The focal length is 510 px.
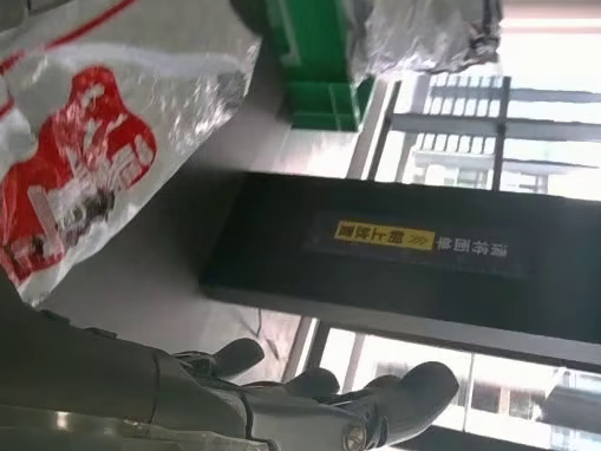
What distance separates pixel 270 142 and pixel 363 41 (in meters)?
0.134

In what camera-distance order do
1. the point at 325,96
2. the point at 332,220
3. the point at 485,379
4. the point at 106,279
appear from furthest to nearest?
the point at 485,379 → the point at 325,96 → the point at 332,220 → the point at 106,279

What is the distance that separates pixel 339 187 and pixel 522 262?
0.544 feet

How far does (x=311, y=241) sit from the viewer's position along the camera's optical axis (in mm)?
425

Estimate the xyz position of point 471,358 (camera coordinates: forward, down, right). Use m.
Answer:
(2.228, 0.598, 0.771)

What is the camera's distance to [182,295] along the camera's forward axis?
40.8 cm

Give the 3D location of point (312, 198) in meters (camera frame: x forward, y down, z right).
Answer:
(0.452, -0.023, 0.011)

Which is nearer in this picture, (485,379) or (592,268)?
(592,268)

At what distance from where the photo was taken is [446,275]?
37.9 centimetres

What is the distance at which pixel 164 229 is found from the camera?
0.378 metres

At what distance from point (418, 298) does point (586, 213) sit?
14.6 centimetres

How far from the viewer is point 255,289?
41.0 cm

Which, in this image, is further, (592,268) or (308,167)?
(308,167)

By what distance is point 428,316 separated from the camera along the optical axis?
0.364m

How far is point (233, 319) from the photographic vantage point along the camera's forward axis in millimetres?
534

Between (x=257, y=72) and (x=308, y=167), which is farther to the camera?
(x=308, y=167)

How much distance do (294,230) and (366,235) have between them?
0.062m

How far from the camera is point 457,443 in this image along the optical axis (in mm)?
1898

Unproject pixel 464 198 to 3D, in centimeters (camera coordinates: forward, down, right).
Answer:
(41.6, -2.2, 13.6)

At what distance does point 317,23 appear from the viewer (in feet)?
1.643

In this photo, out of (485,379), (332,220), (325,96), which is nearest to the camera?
(332,220)

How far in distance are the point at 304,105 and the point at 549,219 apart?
0.972ft

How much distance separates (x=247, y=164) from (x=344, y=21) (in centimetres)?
16.5
